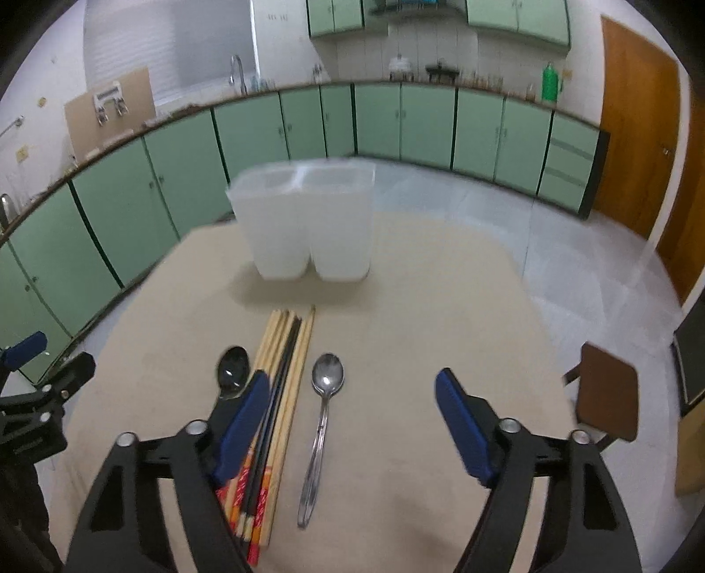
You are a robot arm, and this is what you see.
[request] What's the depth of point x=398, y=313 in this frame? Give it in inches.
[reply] 10.9 in
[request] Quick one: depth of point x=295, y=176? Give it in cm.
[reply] 25.1 cm
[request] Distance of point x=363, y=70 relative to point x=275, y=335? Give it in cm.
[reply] 307.1 cm
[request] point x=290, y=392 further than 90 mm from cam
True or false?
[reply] True
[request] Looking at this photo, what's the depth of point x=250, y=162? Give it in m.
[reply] 1.463 m
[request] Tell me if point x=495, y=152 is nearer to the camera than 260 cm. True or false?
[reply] True
